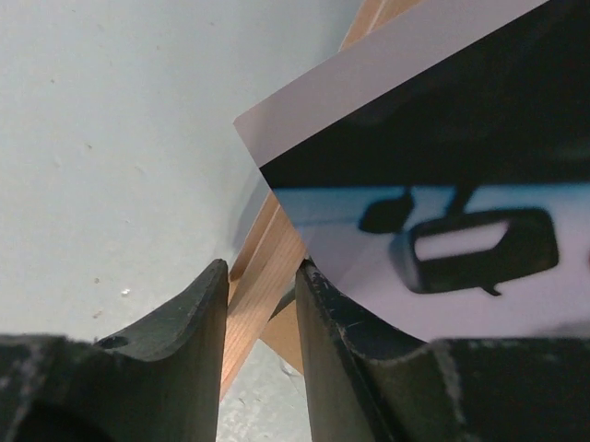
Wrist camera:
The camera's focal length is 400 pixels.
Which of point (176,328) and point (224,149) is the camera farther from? point (224,149)
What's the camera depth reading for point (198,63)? 0.132m
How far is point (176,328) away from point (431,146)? 0.098m
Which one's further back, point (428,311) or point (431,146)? point (428,311)
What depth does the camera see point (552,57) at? 0.123m
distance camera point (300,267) 0.135m
